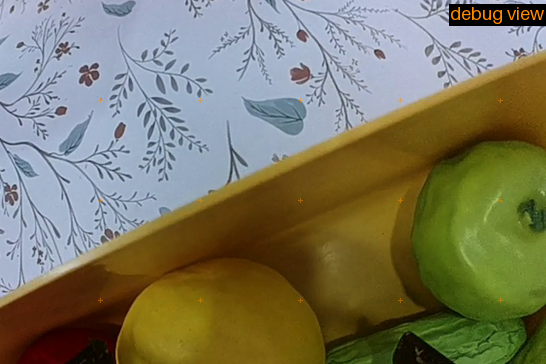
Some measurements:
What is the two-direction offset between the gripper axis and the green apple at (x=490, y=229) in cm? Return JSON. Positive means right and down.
{"right_cm": 7.7, "down_cm": -3.8}
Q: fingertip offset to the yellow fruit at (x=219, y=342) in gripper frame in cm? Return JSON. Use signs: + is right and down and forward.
{"right_cm": -1.0, "down_cm": -1.1, "forward_cm": -0.3}
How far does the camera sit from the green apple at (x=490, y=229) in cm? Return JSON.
{"value_cm": 8.7}
